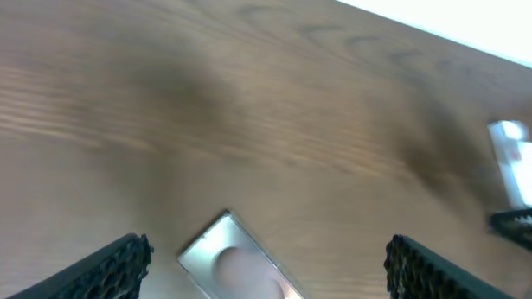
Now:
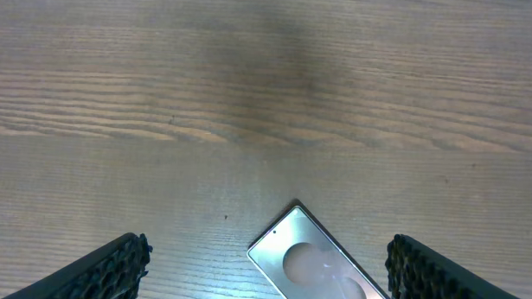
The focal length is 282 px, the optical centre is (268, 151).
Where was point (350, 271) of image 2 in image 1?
[273, 273]
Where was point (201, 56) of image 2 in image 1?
[142, 74]
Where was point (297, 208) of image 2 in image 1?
[226, 215]
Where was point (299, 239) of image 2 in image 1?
[228, 244]
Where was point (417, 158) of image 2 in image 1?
[321, 177]
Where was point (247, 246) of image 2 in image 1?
[177, 252]
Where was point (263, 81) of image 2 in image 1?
[199, 104]
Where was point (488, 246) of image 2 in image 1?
[371, 246]
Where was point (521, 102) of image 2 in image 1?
[385, 142]
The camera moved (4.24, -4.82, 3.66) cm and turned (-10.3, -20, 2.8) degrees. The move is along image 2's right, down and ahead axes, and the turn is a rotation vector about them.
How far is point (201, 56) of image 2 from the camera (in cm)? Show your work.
Same point in image 1: (142, 74)
Lens distortion: small
With the camera's turn undone = (142, 74) rotated by (10.3, 20, -2.8) degrees = (239, 30)
Parallax in x = 239 - 201 = 38 px
Pixels from centre = 239 - 268 = -29 px
Depth = (focal length * move right - pixels from centre * move ahead) / parallax = (282 * 4.24 - (-29) * 3.66) / 38 = (1195.68 - (-106.14)) / 38 = 1301.82 / 38 = 34.3 cm
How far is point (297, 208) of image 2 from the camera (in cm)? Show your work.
Same point in image 1: (226, 215)
Lens distortion: small
With the camera's turn undone = (226, 215) rotated by (10.3, 20, -2.8) degrees = (327, 163)
Parallax in y = 163 - 208 = -45 px
Pixels from centre = 163 - 151 = 12 px
Depth = (focal length * move down - pixels from centre * move ahead) / parallax = (282 * (-4.82) - 12 * 3.66) / (-45) = (-1359.24 - 43.92) / (-45) = -1403.16 / (-45) = 31.2 cm
